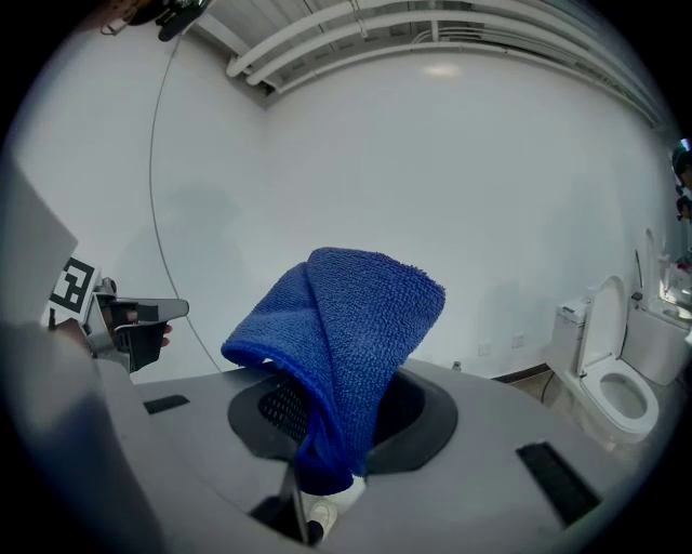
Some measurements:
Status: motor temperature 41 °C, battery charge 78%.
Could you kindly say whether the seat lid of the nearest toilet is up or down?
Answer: It is up.
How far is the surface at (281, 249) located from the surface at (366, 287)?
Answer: approx 1160 mm
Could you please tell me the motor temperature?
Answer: The motor temperature is 41 °C.
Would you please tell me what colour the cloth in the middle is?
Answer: The cloth is blue.
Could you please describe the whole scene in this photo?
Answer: This is a wide, fisheye view of a room with plain walls and exposed pipes along the ceiling. A textured cloth is in the middle of the view, in front of part of the device carrying the camera, and a device with a square printed marker is on the left. Toilets stand on the right side of the room.
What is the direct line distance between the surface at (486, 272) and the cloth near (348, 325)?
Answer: 1024 mm or so.
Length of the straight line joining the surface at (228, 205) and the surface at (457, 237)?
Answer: Roughly 1271 mm in a straight line.
